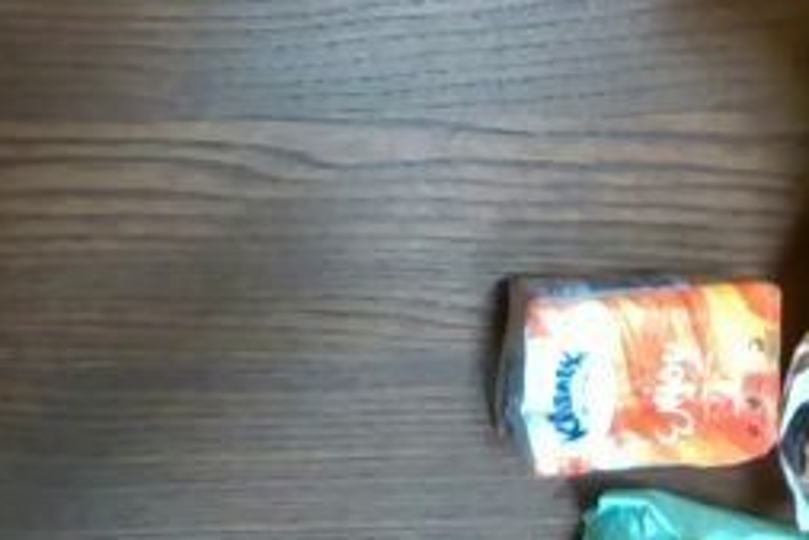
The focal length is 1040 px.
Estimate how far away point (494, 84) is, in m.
0.310
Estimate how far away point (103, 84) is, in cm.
29.8
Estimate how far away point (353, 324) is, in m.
0.308
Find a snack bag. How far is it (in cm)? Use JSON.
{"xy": [637, 356], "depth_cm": 29.0}
